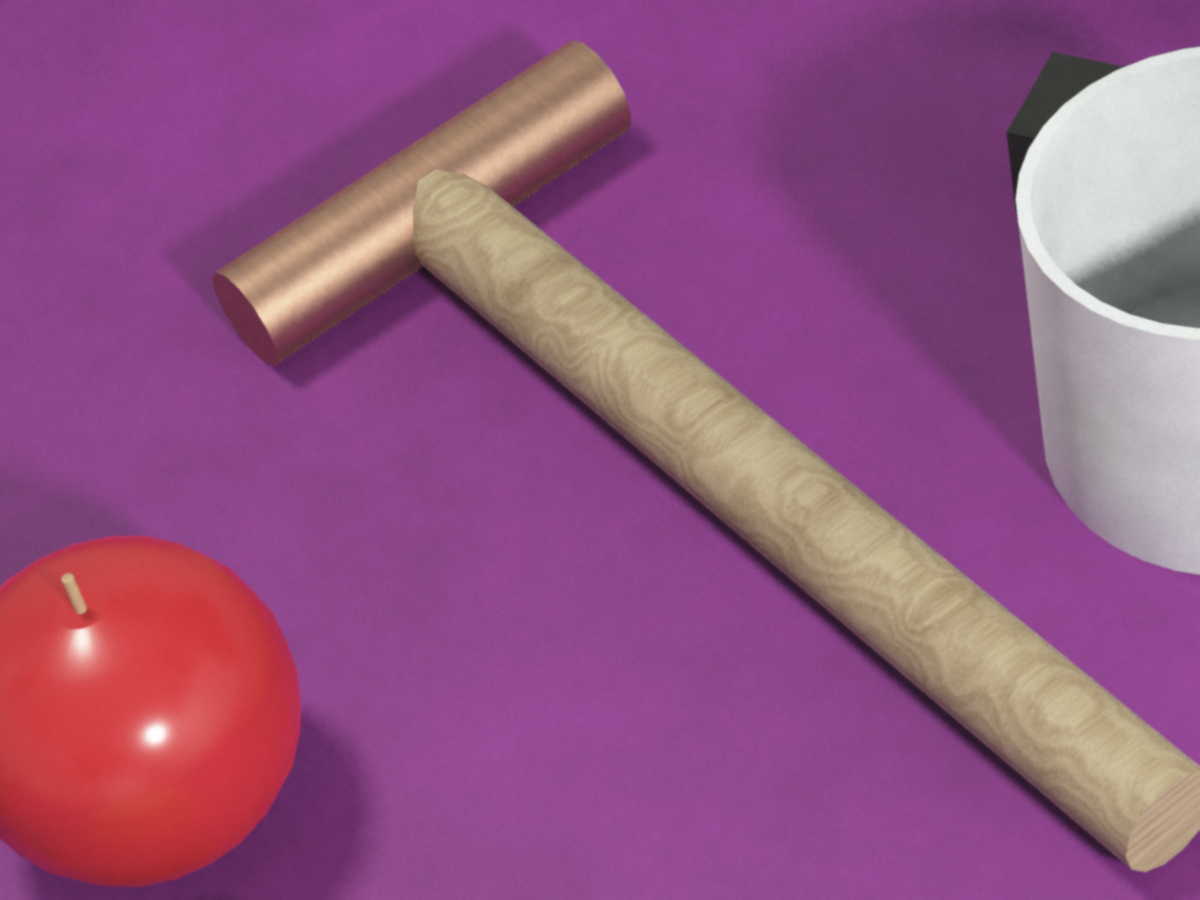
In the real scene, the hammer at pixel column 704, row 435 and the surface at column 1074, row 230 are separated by 9.5 centimeters, point to point.
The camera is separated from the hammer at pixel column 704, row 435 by 81.5 centimeters.
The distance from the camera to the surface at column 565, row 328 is 84.5 centimeters.
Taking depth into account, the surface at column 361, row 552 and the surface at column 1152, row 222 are 19.7 centimeters apart.
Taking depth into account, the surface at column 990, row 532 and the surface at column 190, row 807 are 19.2 centimeters apart.
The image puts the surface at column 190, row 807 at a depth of 74.8 centimeters.
